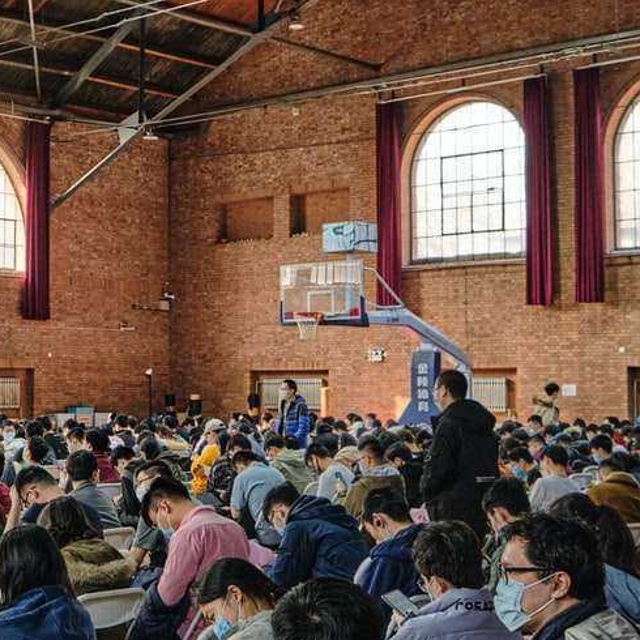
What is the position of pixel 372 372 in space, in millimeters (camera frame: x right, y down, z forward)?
(995, 992, 22368)

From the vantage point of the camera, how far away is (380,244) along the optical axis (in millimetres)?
21972

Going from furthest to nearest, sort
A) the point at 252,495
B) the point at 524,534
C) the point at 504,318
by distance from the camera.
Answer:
the point at 504,318 → the point at 252,495 → the point at 524,534

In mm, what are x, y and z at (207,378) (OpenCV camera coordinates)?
(-2338, 1201, 24815)

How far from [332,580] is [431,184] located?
63.7 feet

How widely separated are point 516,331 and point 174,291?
8.19 meters

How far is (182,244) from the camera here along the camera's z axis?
25337mm

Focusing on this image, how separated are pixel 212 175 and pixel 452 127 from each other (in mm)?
5737

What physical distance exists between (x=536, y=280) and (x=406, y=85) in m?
4.49

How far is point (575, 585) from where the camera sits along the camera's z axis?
3333 mm

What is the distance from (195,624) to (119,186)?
20.2m

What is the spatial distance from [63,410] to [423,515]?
1611 centimetres

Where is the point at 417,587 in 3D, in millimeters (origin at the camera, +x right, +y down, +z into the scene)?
(447, 1225, 5493)

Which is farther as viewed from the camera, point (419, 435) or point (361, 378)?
point (361, 378)

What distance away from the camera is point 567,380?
1984cm

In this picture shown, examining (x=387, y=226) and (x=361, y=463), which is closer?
(x=361, y=463)

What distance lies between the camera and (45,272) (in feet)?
75.0

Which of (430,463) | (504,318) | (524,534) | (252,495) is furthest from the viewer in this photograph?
(504,318)

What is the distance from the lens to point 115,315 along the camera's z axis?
2441 centimetres

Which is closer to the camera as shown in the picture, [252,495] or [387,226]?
[252,495]

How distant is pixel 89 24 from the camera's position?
21313 mm

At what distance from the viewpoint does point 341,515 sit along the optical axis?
234 inches

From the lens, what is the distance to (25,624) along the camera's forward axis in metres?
3.85
